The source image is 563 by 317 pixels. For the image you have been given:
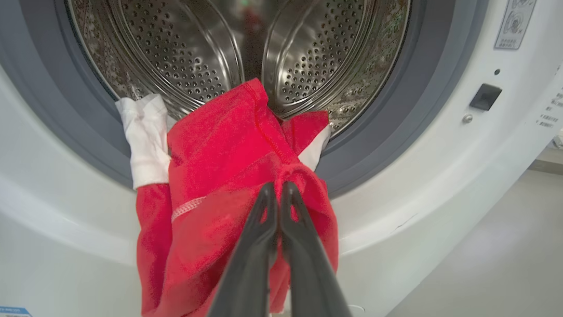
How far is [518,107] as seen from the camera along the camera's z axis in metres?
0.217

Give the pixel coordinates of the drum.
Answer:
(178,42)

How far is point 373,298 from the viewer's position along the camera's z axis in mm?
399

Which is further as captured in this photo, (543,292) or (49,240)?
(543,292)

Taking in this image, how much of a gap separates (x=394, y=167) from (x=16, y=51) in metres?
0.318

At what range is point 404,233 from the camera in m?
0.296

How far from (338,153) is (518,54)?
0.179 metres

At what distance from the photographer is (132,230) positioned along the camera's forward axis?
270 mm

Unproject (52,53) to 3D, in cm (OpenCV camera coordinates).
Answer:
(-16.3, -7.4, 17.1)

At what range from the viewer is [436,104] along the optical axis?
0.704 feet

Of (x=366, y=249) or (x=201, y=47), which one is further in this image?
(x=201, y=47)

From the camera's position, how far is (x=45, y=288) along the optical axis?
0.963 feet

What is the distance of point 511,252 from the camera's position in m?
0.753

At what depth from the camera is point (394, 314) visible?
0.535m

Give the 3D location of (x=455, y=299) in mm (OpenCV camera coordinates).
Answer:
(408, 331, 586)

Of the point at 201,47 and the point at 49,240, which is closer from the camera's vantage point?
the point at 49,240

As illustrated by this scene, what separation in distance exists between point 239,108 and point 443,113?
188 mm

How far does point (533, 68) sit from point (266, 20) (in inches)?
16.27
